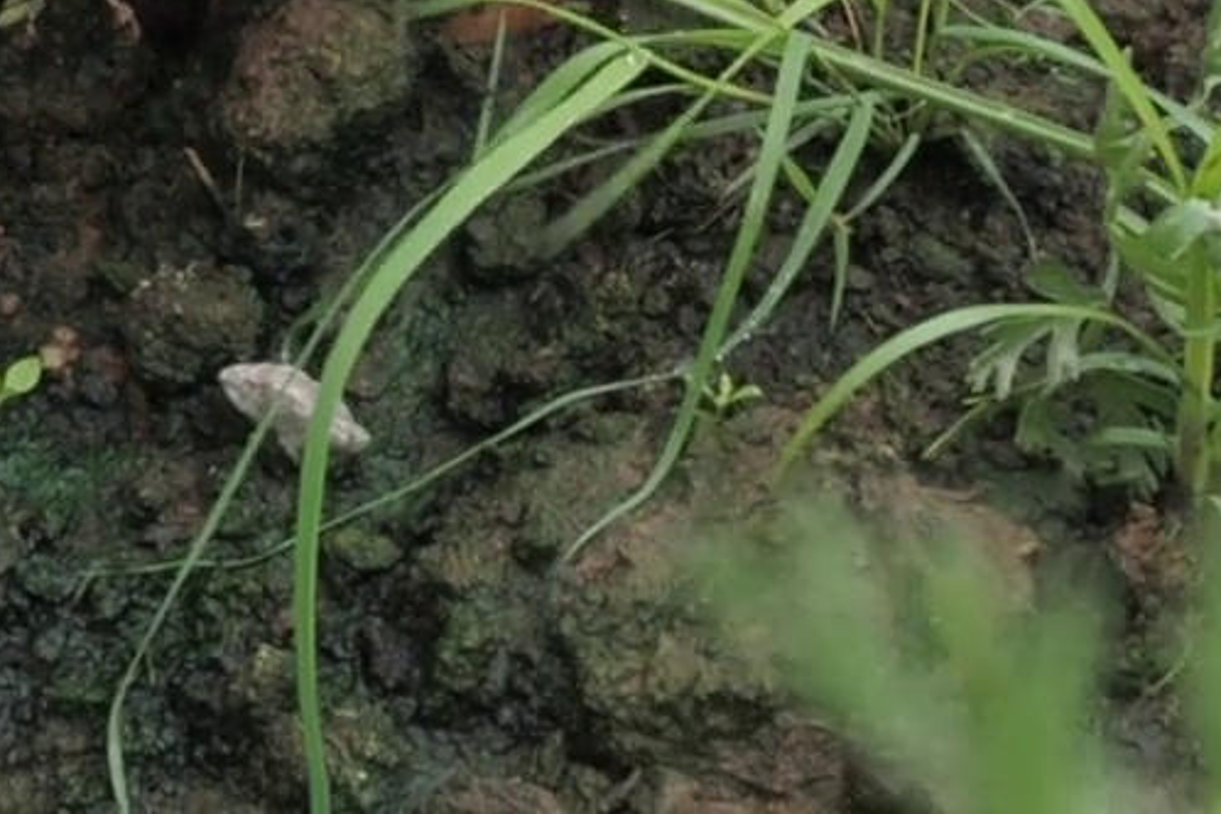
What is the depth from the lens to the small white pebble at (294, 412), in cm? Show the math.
Opposite edges: (241, 362), (348, 454)
Actual size across the line of sight ≈ 2.1 cm
Apparent size = √((348 − 241)² + (454 − 362)²) = 141 px
Focal length ≈ 3450 px
Distance from the camera = focal length × actual size ÷ apparent size = 3450 × 2.1 ÷ 141 = 51.4 cm
